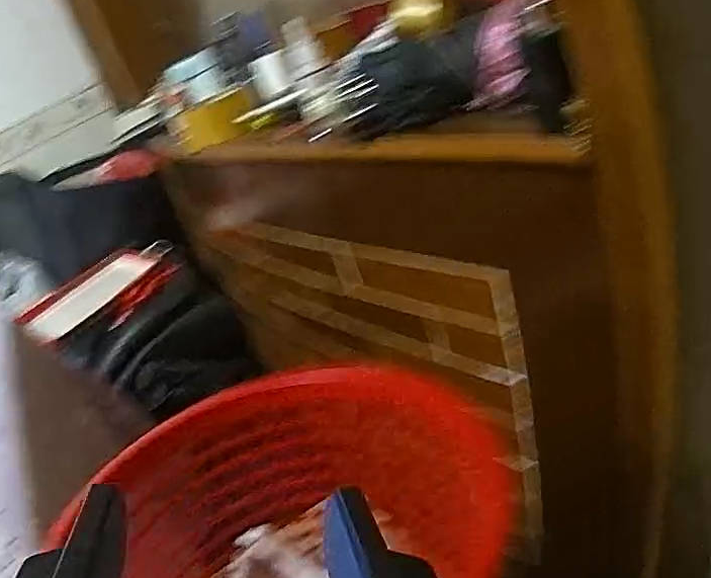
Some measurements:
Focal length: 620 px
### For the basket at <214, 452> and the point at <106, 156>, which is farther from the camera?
Farther: the point at <106, 156>

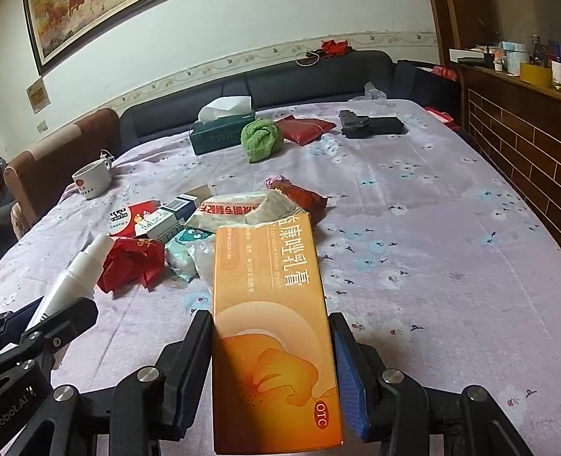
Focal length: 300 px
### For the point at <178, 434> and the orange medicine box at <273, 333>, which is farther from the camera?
Farther: the orange medicine box at <273, 333>

